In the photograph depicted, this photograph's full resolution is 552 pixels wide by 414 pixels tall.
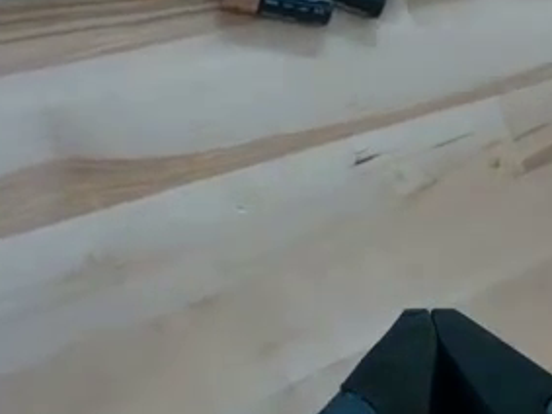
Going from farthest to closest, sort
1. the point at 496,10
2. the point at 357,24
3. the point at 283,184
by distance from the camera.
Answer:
the point at 496,10, the point at 357,24, the point at 283,184

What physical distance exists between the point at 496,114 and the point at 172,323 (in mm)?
191

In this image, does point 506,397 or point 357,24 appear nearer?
point 506,397

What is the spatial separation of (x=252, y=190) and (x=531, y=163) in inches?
5.94

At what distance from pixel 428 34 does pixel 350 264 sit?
129 mm

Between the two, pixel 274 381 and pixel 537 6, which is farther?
pixel 537 6

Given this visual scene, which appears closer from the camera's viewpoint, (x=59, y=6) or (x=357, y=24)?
(x=59, y=6)

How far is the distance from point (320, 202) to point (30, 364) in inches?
4.90

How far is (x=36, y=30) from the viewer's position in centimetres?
25.7

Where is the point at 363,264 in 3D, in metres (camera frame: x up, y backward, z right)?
(-0.025, -0.271, 0.038)

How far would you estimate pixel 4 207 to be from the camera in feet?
0.778

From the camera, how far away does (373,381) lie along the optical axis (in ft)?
0.244

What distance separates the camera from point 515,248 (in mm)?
298

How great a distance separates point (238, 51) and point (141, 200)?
78 millimetres

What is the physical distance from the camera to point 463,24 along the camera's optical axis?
0.323 meters

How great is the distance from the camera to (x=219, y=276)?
0.252 meters

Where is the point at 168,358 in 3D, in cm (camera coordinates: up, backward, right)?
(-5.6, -23.9, -3.8)

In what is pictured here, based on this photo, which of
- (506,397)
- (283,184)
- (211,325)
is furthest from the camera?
(283,184)

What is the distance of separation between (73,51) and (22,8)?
2.3 centimetres

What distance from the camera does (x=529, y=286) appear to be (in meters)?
0.294

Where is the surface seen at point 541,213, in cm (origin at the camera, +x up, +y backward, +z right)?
(-0.3, -30.8, 13.6)

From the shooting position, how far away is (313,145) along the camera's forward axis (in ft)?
0.916

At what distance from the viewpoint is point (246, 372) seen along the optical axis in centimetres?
24.5
